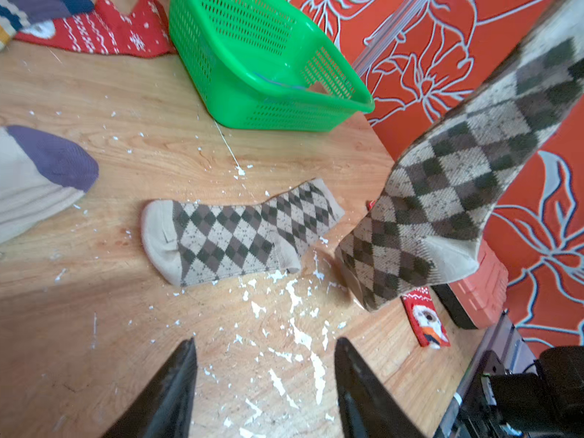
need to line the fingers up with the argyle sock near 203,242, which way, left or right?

Left

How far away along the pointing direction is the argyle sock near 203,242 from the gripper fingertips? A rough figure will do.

0.14 m

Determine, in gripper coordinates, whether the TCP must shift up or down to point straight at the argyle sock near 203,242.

Down

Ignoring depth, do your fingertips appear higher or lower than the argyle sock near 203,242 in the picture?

Lower

